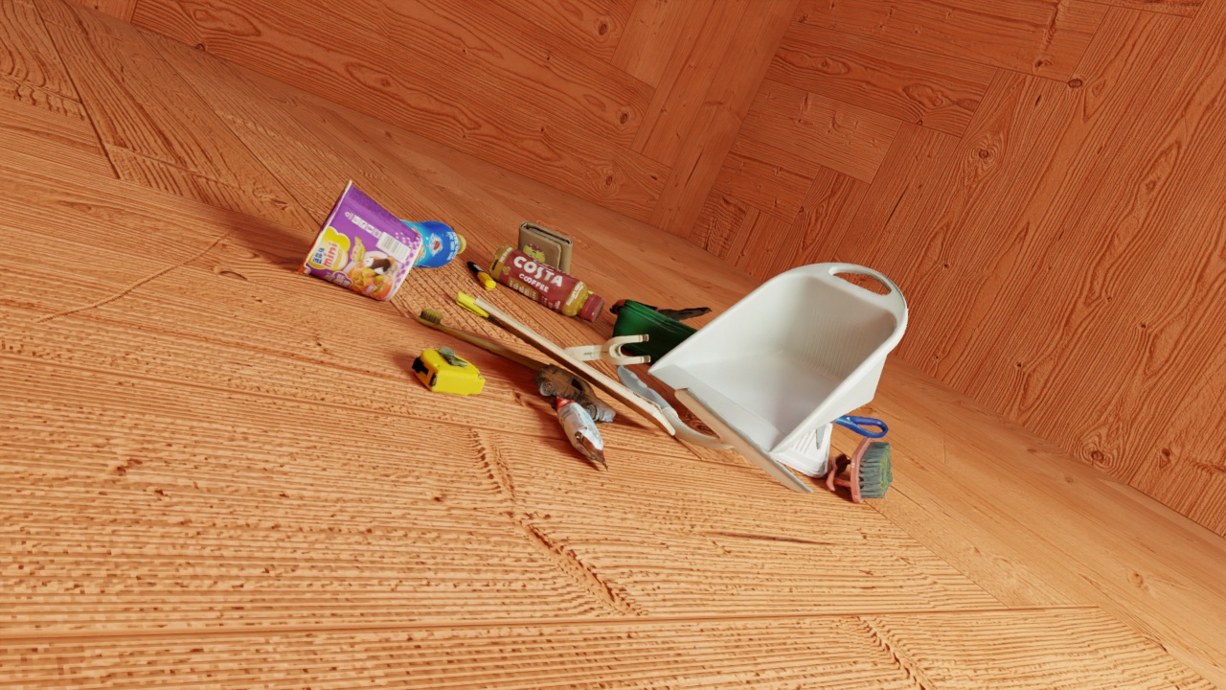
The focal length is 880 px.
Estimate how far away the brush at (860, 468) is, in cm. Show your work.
Edges: (826, 478), (892, 477)
Real span parallel to the image plane ≈ 8.1 cm
Apparent span = √((892 − 826)² + (478 − 477)²) = 66 px
Distance from the camera = focal length × real span ÷ apparent span = 880 × 8.1 ÷ 66 = 108.0 cm
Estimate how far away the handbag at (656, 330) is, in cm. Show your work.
Edges: (614, 305), (685, 340)
Real span parallel to the image plane ≈ 11.6 cm
Apparent span = √((685 − 614)² + (340 − 305)²) = 79 px
Distance from the camera = focal length × real span ÷ apparent span = 880 × 11.6 ÷ 79 = 129.2 cm
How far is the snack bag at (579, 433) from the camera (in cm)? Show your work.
Edges: (571, 400), (605, 469)
Real span parallel to the image plane ≈ 7.0 cm
Apparent span = √((605 − 571)² + (469 − 400)²) = 77 px
Distance from the camera = focal length × real span ÷ apparent span = 880 × 7.0 ÷ 77 = 80.0 cm
